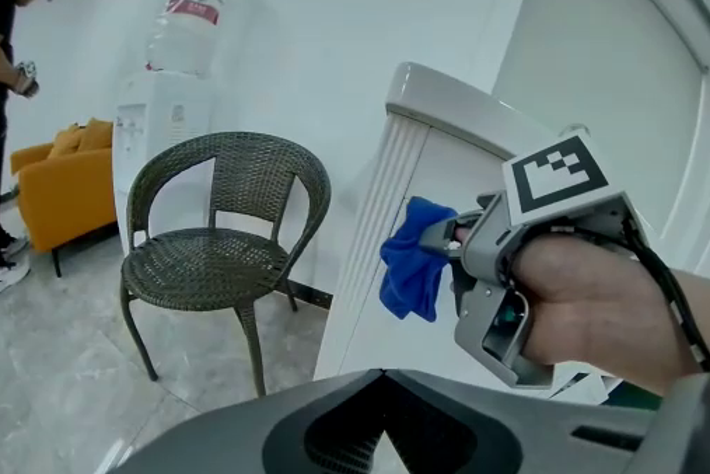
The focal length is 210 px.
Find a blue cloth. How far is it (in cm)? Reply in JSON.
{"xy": [411, 281], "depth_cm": 24.7}
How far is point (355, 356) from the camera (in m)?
0.408
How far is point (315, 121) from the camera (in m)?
0.635
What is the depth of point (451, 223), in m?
0.185
